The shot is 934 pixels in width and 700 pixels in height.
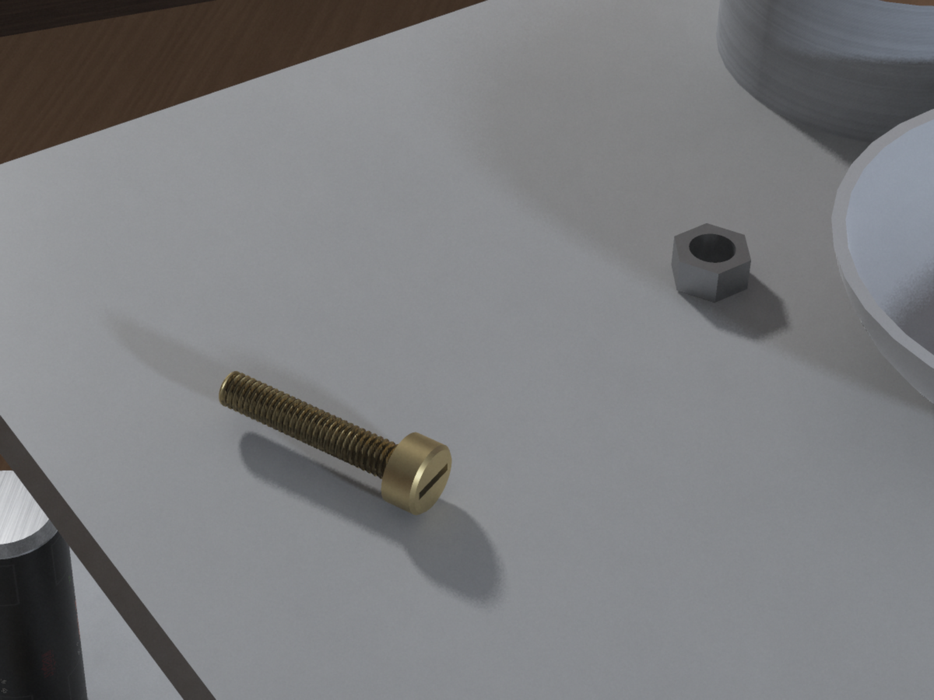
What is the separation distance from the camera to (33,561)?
98.6 centimetres

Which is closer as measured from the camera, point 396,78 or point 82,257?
point 82,257

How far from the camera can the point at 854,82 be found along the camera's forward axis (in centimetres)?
56.1

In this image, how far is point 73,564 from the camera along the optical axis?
1155mm

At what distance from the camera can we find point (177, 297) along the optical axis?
51.8 cm

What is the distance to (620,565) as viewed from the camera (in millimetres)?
459

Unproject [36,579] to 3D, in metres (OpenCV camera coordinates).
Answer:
(-0.183, 0.097, 0.993)

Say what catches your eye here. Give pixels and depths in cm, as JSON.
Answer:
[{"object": "bolt", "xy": [397, 465], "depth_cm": 45.9}]

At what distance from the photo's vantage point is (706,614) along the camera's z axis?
0.449 meters

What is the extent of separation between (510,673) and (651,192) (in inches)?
6.13

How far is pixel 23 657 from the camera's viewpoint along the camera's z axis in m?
1.018

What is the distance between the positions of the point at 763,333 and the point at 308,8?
2.722 metres

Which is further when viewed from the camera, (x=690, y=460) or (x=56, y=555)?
(x=56, y=555)

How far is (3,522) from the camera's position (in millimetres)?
987

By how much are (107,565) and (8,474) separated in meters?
0.565

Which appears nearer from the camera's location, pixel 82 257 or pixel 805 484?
pixel 805 484

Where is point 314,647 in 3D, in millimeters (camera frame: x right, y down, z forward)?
(-29, 56, 440)

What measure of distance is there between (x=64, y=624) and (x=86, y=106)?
80.23 inches
